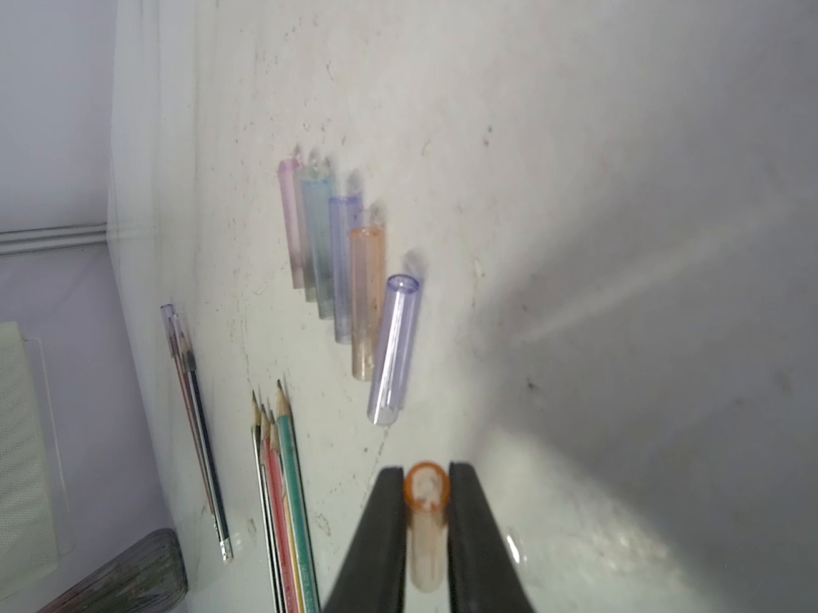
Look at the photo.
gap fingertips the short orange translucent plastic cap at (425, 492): 1.0 centimetres
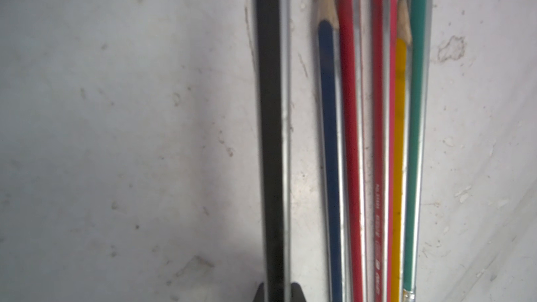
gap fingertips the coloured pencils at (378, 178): 6.2 centimetres
